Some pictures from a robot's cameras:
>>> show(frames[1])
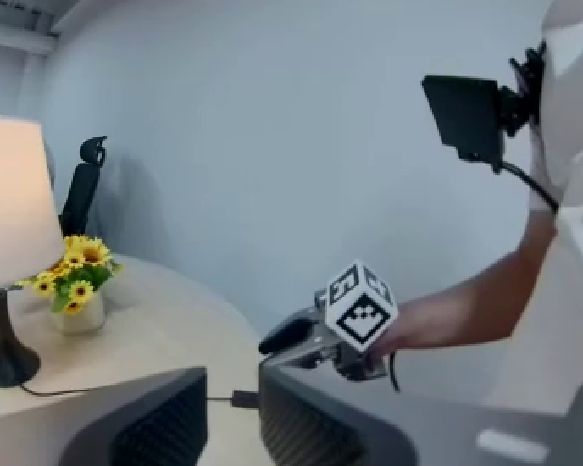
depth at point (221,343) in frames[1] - 49.4 cm
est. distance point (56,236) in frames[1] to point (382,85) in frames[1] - 91.8 cm
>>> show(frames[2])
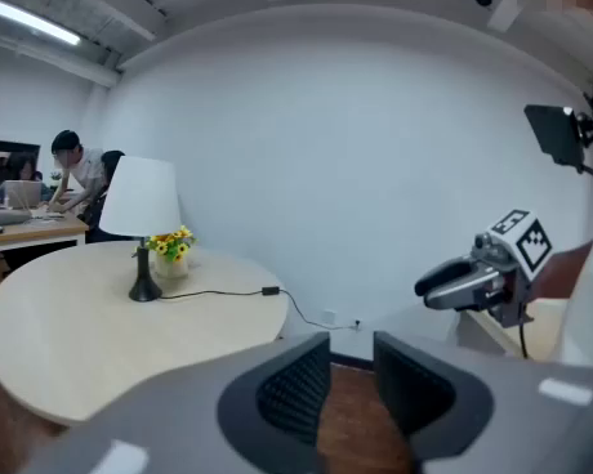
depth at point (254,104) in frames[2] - 121.5 cm
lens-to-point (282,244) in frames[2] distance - 124.3 cm
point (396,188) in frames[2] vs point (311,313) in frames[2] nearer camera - point (396,188) in frames[2]
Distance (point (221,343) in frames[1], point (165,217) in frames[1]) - 85.6 cm
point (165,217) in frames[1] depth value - 113.8 cm
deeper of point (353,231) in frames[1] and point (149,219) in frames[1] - point (149,219) in frames[1]
